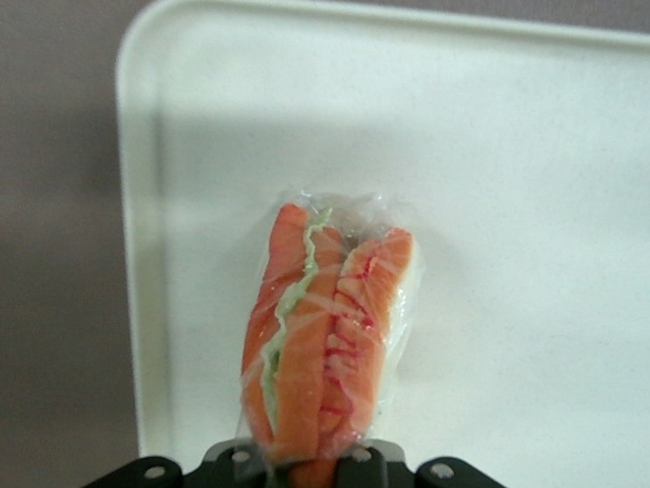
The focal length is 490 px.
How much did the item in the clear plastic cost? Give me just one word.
Unknown

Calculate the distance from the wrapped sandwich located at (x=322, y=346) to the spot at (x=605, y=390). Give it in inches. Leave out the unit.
6

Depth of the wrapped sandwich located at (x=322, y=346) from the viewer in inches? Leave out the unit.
5

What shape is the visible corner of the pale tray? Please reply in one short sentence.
The visible corner of the tray is rounded.

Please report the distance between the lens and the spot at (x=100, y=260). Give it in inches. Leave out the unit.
9

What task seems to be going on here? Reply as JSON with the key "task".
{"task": "picking up or placing a plastic-wrapped food item on a tray"}

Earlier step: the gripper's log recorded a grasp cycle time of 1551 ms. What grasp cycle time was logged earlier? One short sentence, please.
The logged grasp cycle time was 1551 ms.

